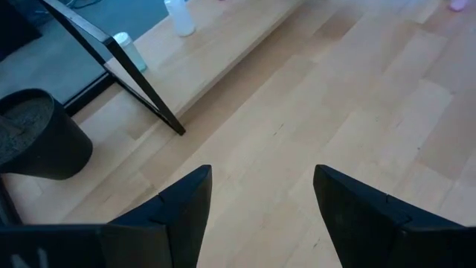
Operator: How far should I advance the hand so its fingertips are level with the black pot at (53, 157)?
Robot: 0.197m from the fingertips.
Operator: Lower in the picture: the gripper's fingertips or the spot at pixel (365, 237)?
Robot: In the picture, the spot at pixel (365, 237) appears lower than the gripper's fingertips.
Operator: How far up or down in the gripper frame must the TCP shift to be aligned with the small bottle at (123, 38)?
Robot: Nudge it 0.071m up.
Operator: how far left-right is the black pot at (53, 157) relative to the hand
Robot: It comes to 0.264m to the left.
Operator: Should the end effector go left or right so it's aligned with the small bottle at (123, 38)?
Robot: Left.
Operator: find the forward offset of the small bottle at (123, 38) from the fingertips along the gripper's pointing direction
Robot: Roughly 0.277m.
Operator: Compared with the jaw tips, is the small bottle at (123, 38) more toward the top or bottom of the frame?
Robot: The small bottle at (123, 38) is closer to the top edge than the jaw tips.
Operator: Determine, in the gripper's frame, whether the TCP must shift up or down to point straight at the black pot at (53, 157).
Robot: It's down.
